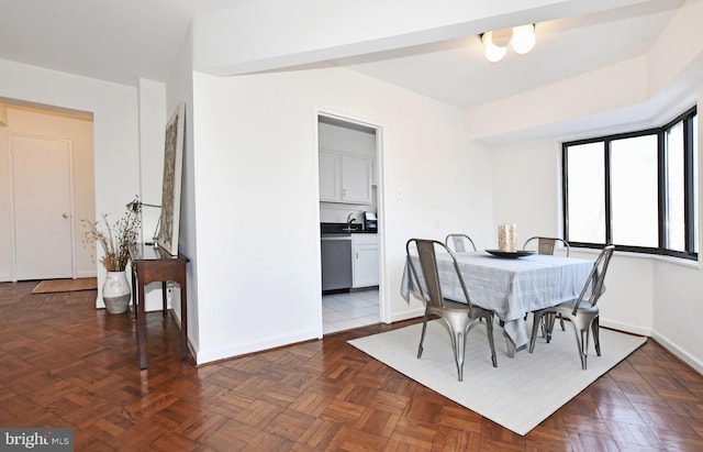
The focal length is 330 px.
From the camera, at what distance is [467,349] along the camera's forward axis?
2775 millimetres

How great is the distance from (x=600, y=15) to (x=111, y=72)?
174 inches

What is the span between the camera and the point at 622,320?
334 centimetres

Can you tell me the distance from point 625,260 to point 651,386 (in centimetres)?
163

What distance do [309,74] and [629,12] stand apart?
2.37 metres

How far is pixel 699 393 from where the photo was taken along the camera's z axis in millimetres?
2053

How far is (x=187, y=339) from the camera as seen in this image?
8.43 feet

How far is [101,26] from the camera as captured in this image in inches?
103

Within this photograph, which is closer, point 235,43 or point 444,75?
point 235,43

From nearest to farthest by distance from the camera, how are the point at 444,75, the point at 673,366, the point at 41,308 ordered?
the point at 673,366 < the point at 444,75 < the point at 41,308

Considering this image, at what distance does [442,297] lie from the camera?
2.39 metres

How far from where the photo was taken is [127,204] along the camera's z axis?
397cm

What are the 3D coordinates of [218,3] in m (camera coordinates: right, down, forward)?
(-0.92, -1.53, 2.29)

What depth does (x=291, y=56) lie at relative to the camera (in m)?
2.22

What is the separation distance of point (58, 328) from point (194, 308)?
1.79 meters

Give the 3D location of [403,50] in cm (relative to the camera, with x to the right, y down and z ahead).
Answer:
(44, -147, 279)

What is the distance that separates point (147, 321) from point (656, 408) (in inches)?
166

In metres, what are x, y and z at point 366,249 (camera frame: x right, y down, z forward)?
(0.23, 0.35, 5.05)

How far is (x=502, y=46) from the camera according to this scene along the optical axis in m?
2.46

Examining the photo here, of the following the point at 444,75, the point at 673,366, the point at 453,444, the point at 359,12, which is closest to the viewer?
the point at 453,444

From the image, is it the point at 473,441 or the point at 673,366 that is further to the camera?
the point at 673,366

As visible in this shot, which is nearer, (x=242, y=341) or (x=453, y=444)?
(x=453, y=444)

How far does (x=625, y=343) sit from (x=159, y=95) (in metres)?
5.32
